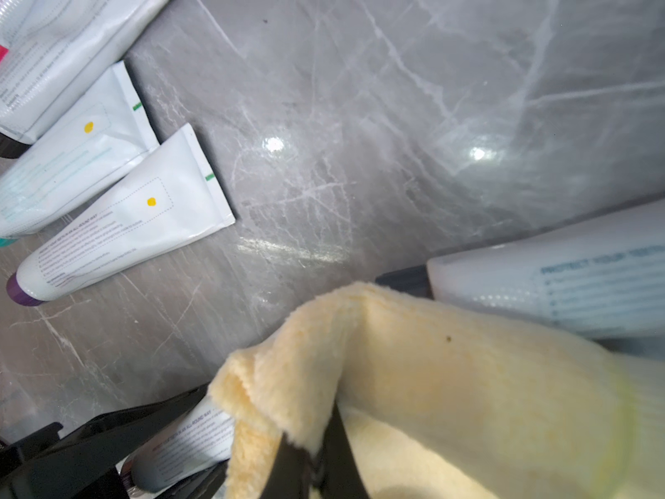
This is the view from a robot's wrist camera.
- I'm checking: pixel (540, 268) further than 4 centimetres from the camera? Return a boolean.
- true
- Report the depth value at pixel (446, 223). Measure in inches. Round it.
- 4 inches
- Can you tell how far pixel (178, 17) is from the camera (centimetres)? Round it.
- 13 centimetres
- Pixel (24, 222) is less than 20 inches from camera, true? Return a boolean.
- true
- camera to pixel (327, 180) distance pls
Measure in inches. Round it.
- 5 inches
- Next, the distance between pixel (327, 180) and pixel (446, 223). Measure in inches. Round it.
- 2 inches
